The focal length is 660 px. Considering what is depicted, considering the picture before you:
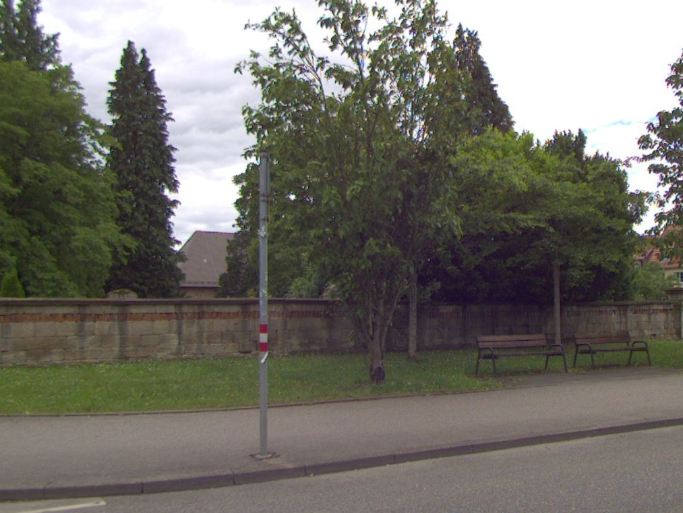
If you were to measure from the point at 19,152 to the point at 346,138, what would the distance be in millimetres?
29169

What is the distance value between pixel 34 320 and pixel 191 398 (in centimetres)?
597

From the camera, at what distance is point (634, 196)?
1754 centimetres

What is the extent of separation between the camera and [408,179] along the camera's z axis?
10.8m

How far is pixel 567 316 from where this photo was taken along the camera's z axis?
21559 millimetres

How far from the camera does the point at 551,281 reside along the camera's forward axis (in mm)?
17808

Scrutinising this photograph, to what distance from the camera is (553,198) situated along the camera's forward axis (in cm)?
1786

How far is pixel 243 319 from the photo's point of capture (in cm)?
1584

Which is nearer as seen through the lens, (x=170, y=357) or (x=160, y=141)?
(x=170, y=357)

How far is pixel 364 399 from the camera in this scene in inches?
379

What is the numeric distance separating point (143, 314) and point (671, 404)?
10.6 meters

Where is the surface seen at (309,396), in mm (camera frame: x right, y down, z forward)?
(-461, 1978, 9756)

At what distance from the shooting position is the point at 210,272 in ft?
255

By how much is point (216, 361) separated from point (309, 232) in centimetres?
474

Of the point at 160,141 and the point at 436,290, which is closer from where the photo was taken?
the point at 436,290

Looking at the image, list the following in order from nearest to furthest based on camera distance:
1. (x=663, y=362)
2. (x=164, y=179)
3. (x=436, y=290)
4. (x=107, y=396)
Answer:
(x=107, y=396), (x=663, y=362), (x=436, y=290), (x=164, y=179)

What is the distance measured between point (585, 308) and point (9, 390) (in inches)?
700

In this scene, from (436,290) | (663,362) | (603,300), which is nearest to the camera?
(663,362)

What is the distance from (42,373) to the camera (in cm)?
1162

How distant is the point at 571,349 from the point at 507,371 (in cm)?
492

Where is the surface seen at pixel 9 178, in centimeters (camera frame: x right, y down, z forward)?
(-1599, -358, 3363)

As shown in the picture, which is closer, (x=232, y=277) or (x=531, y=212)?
(x=531, y=212)

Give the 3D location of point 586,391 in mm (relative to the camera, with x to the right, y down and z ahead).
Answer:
(3951, 2086, 10341)
